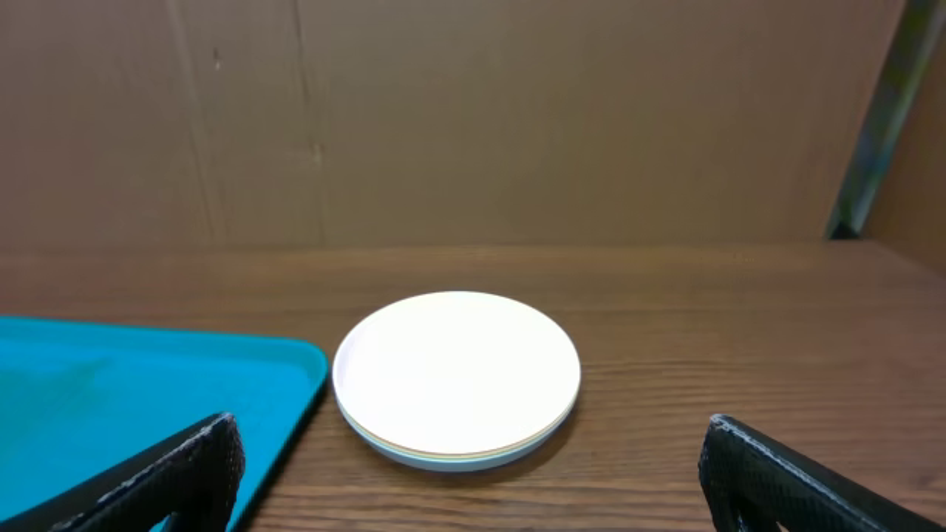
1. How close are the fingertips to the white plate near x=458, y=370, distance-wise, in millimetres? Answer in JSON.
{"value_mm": 295}
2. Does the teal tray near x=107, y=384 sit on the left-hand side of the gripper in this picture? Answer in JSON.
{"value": true}
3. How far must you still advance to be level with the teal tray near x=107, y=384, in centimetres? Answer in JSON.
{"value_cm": 23.5}
